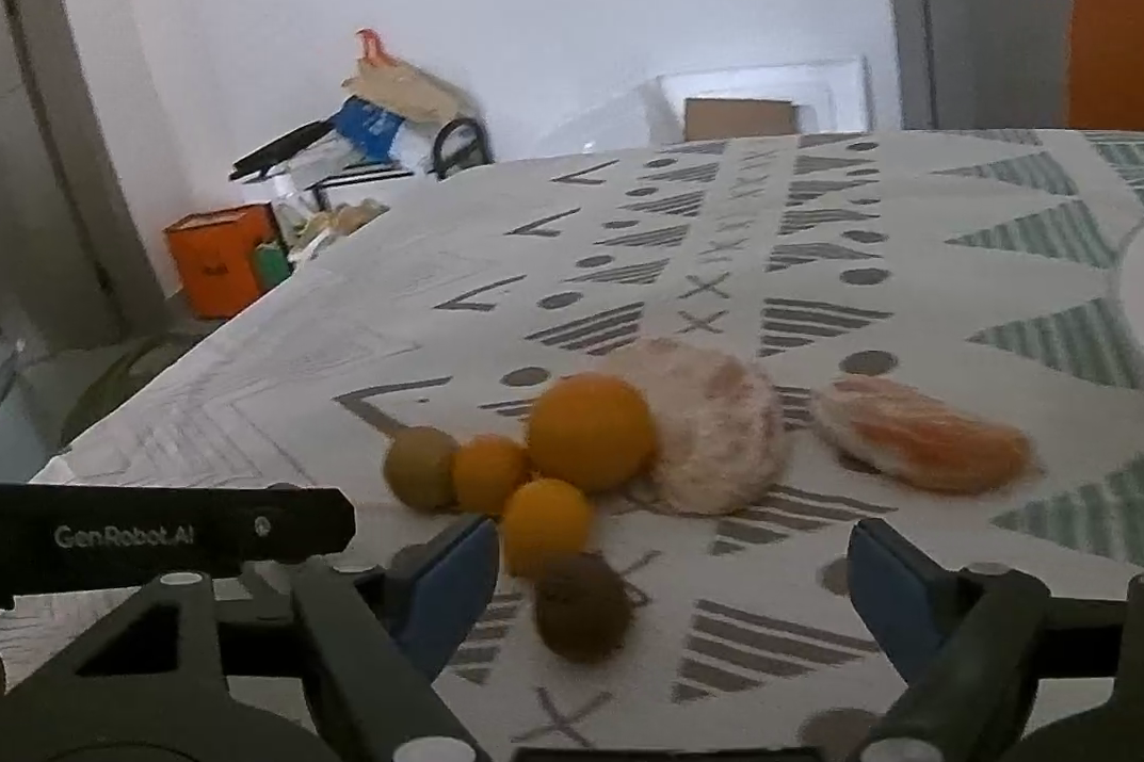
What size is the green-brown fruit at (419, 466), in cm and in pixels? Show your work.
Actual size ≈ 2.6 cm
Edge pixels: (417, 509), (421, 427)
Size in the image = sqrt((421 - 417)^2 + (509 - 427)^2) = 82 px
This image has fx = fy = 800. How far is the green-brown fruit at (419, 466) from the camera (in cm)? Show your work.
Distance = focal length * actual size / size in the image = 800 * 2.6 / 82 = 25.4 cm
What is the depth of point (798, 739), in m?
0.15
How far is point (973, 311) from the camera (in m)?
0.28
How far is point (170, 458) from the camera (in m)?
0.29
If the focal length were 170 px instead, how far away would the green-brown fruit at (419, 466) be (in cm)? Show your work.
Distance = focal length * actual size / size in the image = 170 * 2.6 / 82 = 5.4 cm
